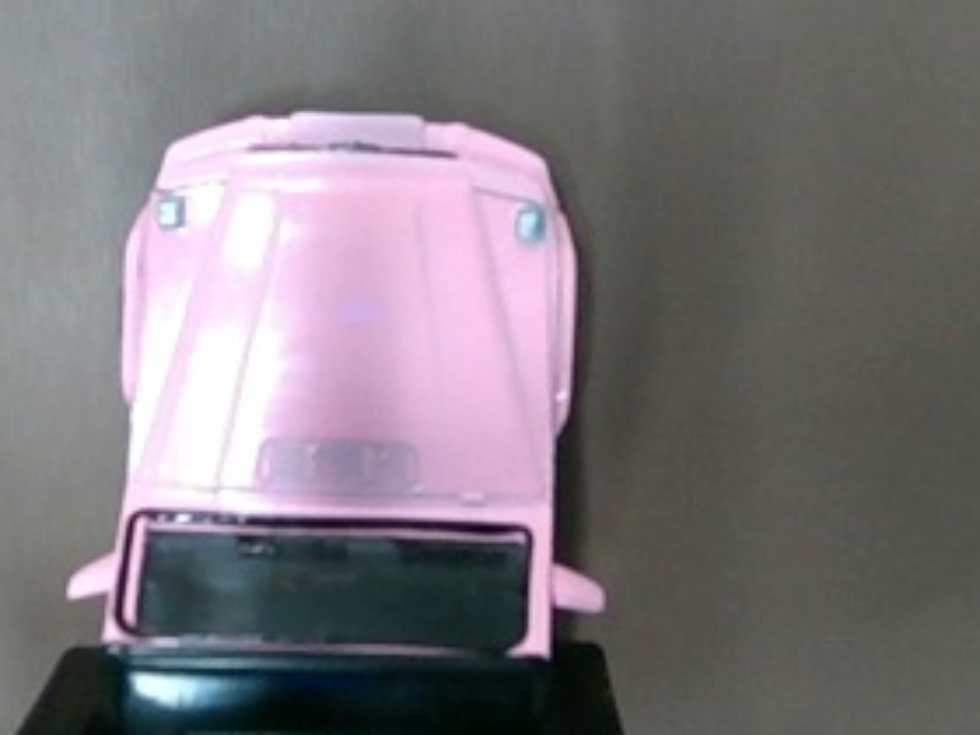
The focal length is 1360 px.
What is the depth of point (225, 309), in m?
0.142
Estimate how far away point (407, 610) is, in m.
0.134
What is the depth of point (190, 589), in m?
0.134
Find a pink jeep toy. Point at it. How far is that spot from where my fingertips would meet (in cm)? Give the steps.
Where the fingertips would meet: pixel (328, 713), depth ≈ 16.4 cm
Pink jeep toy: pixel (344, 281), depth ≈ 14.2 cm
Ahead = object depth - fingertip depth = 14.2 - 16.4 = -2.2 cm
Right of the fingertips ≈ 0.3 cm
Down from the fingertips ≈ -5.4 cm
Total distance = √(ahead² + right² + down²) = √((-2.2)² + 0.3² + (-5.4)²) = 5.8 cm
